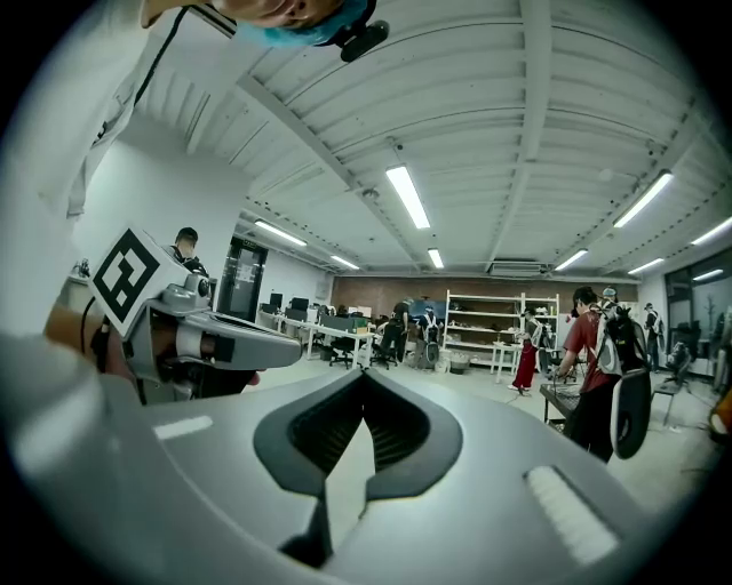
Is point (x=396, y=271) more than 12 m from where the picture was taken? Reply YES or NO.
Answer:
NO
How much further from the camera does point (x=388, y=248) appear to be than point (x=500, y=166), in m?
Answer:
Around 3.13 m
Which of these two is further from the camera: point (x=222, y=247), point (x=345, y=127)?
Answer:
Point (x=222, y=247)
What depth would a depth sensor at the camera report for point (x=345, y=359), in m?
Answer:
Around 3.53 m
